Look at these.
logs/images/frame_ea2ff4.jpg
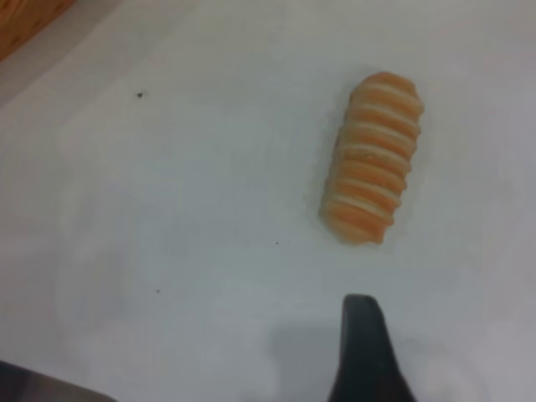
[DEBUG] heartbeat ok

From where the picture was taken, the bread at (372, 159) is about 40 centimeters away.
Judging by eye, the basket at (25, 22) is 42 centimeters from the camera.
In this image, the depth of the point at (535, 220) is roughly 43 centimeters.
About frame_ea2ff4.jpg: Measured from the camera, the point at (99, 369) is 40 centimeters away.
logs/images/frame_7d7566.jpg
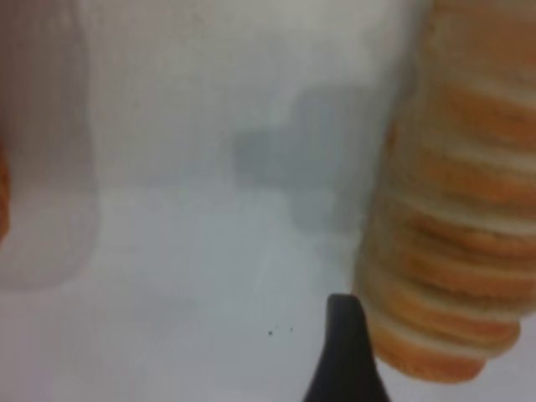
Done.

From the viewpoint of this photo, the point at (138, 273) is 21 centimeters away.
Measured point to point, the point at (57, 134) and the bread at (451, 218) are 14 centimeters apart.
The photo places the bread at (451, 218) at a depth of 15 centimeters.
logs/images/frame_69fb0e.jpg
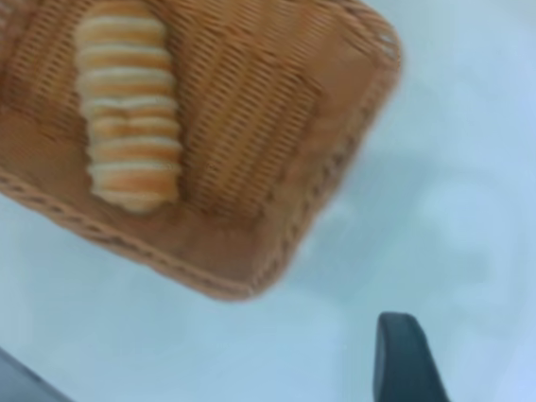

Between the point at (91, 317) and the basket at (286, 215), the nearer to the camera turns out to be the basket at (286, 215).
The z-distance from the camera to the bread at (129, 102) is 38 centimeters.
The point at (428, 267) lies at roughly 44 centimeters from the camera.
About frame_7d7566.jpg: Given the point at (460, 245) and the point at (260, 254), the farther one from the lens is the point at (260, 254).
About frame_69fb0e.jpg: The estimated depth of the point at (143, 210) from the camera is 38 centimeters.
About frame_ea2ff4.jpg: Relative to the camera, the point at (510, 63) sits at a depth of 47 centimeters.
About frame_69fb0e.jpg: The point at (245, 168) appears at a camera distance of 43 centimeters.
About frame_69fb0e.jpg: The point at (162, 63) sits 40 centimeters from the camera.
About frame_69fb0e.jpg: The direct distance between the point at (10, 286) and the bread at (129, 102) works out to 19 centimeters.
